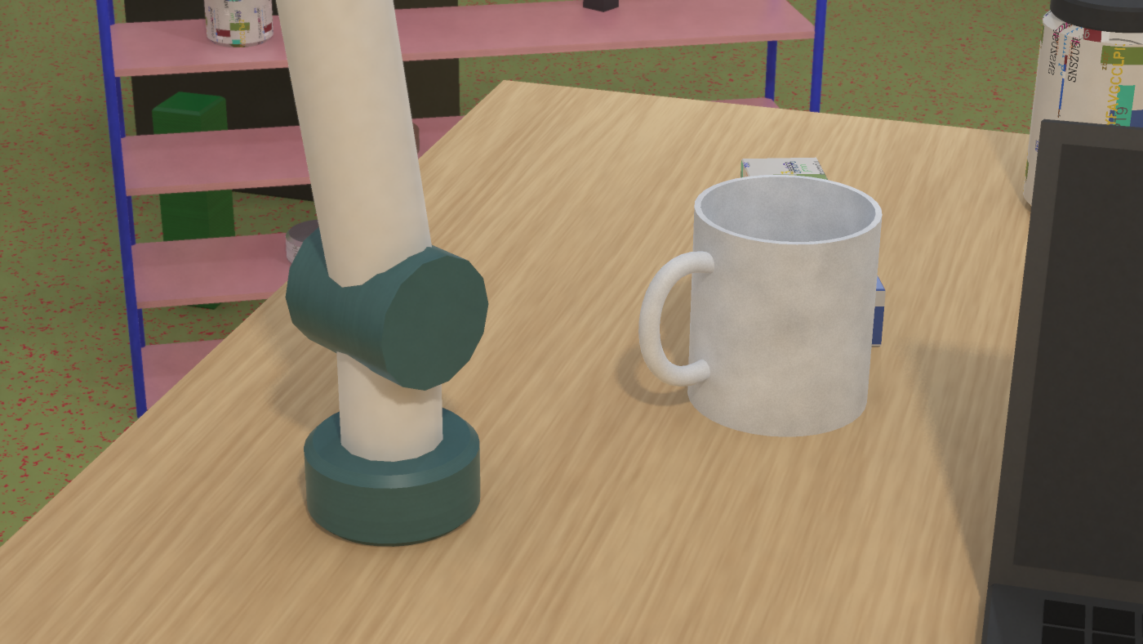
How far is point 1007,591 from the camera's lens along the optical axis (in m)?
0.789

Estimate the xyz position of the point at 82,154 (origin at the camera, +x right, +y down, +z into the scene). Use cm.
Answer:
(-77.7, -26.7, 310.7)

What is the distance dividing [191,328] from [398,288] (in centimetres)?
178.9

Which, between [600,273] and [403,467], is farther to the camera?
[600,273]

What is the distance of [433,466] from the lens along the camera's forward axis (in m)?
0.832

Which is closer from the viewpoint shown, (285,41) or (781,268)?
(285,41)

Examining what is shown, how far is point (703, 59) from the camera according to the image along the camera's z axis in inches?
140.96

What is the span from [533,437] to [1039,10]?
10.435ft

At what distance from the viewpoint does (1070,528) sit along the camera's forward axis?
30.88 inches

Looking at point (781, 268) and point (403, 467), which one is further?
point (781, 268)

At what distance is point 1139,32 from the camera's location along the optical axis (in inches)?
43.91

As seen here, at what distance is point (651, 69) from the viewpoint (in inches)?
138.62

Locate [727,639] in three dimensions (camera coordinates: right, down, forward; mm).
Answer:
(62, 126, 778)

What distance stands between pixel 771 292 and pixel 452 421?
159 mm

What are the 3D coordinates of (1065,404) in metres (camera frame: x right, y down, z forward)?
(0.197, 0.033, 0.780)

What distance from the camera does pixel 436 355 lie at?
81.3 centimetres

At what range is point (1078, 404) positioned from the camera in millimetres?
778

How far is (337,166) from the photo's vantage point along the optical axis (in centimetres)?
77.1

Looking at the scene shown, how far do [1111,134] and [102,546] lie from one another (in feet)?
1.483

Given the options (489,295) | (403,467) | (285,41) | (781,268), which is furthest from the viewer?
(489,295)

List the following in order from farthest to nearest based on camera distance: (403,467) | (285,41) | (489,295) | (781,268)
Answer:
(489,295)
(781,268)
(403,467)
(285,41)

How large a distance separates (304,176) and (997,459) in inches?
56.00

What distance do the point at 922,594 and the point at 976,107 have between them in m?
2.640
